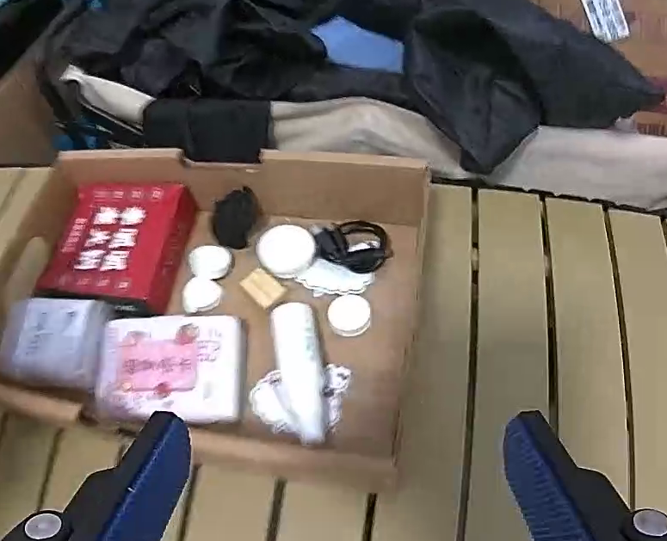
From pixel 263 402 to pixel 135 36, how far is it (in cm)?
43.9

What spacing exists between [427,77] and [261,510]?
35.4 centimetres

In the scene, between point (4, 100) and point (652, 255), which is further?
point (4, 100)

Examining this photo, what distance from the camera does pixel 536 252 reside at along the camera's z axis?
39.6 centimetres

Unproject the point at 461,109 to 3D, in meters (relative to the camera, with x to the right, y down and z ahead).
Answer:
(0.105, -0.134, 0.416)

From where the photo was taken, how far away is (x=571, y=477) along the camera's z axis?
0.08 m

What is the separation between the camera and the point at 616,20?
1.481 ft

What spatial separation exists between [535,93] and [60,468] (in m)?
0.47

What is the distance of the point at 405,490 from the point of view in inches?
12.27

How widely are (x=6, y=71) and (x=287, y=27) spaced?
1.419 feet

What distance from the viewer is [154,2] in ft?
1.75

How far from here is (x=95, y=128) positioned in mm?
592

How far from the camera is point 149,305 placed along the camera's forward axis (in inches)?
14.49

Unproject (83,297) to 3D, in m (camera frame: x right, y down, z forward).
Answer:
(-0.189, 0.020, 0.369)

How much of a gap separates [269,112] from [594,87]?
0.29 meters

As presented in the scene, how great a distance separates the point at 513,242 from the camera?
40.3 cm

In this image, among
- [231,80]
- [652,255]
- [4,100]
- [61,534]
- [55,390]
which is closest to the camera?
[61,534]

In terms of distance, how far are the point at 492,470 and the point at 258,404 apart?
16.1 centimetres

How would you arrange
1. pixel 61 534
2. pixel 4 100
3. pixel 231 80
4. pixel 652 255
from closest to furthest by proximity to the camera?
pixel 61 534
pixel 652 255
pixel 231 80
pixel 4 100

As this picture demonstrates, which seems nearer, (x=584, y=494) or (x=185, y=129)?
(x=584, y=494)

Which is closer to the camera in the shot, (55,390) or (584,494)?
(584,494)

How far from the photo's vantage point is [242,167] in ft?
1.29

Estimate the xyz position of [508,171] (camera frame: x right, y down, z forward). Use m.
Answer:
(0.153, -0.087, 0.444)
